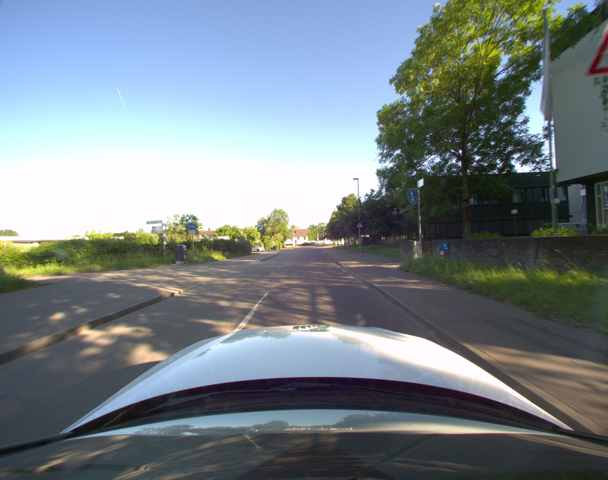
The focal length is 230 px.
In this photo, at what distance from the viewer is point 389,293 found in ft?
19.5

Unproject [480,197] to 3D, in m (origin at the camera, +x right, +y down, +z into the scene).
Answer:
(19.25, -4.49, 25.42)

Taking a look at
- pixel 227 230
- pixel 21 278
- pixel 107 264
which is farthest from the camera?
pixel 227 230

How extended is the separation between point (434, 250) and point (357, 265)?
4025 mm

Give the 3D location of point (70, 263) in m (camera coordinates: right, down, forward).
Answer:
(-17.60, 1.79, 16.87)

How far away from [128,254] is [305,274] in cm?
1812

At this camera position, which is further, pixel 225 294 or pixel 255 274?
pixel 255 274

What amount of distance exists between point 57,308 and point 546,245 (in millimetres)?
12430

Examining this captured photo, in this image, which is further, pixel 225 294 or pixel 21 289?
pixel 21 289

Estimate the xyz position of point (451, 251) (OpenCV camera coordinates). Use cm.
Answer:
(617, 55, 979)

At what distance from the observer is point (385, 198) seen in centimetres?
2727

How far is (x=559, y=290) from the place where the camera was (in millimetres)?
4487

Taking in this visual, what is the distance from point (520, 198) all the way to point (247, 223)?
159 ft

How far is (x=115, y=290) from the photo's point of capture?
709 centimetres

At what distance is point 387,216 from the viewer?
25.8 meters

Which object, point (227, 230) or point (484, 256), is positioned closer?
point (484, 256)

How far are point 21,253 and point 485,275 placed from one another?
1131 inches

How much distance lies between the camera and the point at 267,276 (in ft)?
33.0

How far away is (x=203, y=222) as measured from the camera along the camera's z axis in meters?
24.8

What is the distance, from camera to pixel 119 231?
2689cm

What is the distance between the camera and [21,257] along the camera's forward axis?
56.5 ft

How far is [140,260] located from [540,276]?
68.4 ft

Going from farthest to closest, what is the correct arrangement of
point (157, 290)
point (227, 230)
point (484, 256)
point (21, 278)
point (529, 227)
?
point (227, 230)
point (529, 227)
point (21, 278)
point (484, 256)
point (157, 290)
